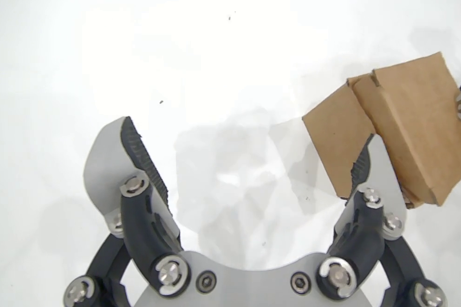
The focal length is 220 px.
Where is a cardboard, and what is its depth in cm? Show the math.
Location: (405, 102)
Endpoints: (368, 73), (427, 202)
Size in the image = √((427 − 368)² + (202 − 73)²) = 142 px
Physical size ≈ 8.2 cm
Depth = focal length × physical size ÷ size in the image = 220 × 8.2 ÷ 142 = 12.7 cm
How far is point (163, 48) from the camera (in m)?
0.208
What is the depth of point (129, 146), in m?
0.088
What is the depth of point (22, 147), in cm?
17.0
